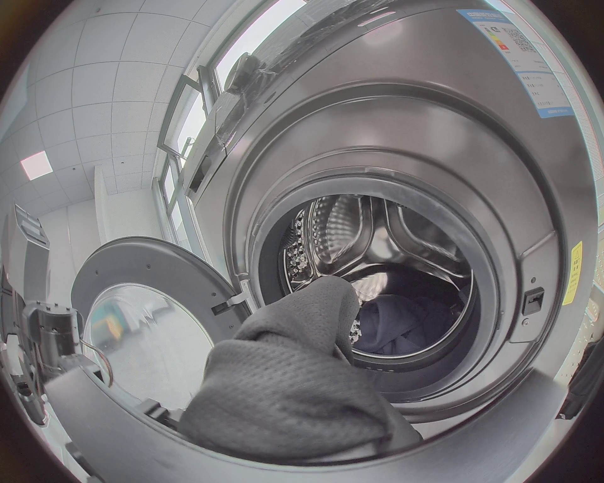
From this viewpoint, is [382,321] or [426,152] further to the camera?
[382,321]

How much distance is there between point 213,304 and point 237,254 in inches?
3.90

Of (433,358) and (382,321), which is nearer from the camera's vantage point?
(433,358)

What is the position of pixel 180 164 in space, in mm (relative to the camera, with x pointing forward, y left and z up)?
(2139, 1991, 1264)

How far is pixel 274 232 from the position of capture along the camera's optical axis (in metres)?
0.215

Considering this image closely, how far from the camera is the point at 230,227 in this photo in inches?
10.23

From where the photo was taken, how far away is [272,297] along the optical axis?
278 millimetres

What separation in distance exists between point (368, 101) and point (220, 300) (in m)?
0.328

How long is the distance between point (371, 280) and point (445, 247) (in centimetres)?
21.7

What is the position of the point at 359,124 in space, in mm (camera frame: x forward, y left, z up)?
(109, -46, 94)

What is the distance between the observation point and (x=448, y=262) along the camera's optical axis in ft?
1.020

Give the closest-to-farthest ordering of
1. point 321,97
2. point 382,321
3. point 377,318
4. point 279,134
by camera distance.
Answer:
point 321,97 → point 279,134 → point 382,321 → point 377,318

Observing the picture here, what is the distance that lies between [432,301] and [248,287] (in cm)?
42.6

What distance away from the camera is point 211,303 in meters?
0.250

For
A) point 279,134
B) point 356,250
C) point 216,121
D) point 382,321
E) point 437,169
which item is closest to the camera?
point 437,169

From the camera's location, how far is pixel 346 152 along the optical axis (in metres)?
0.124

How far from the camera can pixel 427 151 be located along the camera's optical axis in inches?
3.52

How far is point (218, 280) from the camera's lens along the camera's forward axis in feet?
0.880

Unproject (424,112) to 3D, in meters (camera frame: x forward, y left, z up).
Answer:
(0.078, -0.086, 0.091)

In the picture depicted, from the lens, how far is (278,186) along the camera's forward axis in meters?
0.178

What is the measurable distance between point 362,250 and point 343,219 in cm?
10.1

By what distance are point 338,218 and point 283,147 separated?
0.332 meters

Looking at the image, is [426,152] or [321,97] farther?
[321,97]
